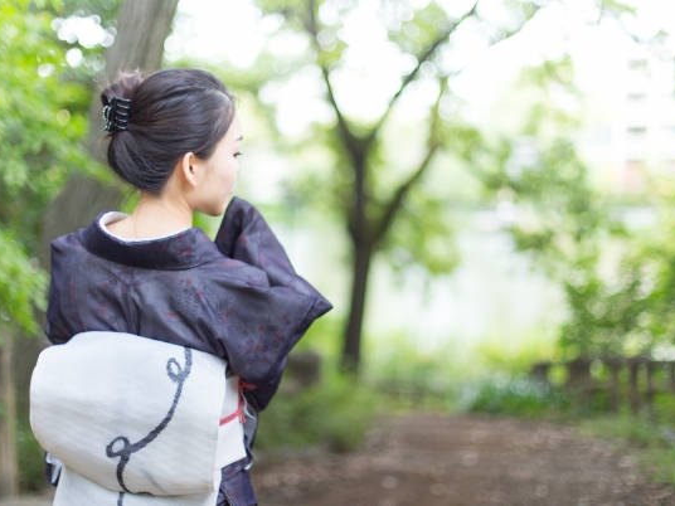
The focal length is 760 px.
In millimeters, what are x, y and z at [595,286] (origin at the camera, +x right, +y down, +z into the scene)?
(2850, 369, 8380)

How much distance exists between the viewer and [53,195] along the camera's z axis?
12.5 ft

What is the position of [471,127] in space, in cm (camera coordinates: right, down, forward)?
(158, -148, 894)

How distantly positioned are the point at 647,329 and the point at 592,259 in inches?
51.6

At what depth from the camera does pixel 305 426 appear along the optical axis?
6.31m

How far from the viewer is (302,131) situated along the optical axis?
393 inches

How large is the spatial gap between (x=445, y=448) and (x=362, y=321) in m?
3.62

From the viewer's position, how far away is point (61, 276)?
1.52m

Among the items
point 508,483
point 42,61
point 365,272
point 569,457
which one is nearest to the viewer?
point 42,61

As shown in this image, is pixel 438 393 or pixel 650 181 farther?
pixel 438 393

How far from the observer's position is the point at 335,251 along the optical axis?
1310 centimetres

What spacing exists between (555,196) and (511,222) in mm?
780

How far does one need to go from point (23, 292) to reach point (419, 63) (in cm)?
594

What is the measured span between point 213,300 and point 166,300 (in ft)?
0.28

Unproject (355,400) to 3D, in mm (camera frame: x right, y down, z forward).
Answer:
(164, 1328, 6830)

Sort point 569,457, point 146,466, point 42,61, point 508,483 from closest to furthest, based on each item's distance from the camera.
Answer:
point 146,466, point 42,61, point 508,483, point 569,457

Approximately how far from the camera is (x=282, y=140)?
393 inches

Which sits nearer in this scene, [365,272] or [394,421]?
[394,421]

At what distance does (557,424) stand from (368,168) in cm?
381

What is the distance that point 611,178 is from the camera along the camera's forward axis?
35.1 ft

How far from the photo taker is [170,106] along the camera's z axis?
150 centimetres

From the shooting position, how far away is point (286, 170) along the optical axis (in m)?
12.1

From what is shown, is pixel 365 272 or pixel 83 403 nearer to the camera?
pixel 83 403
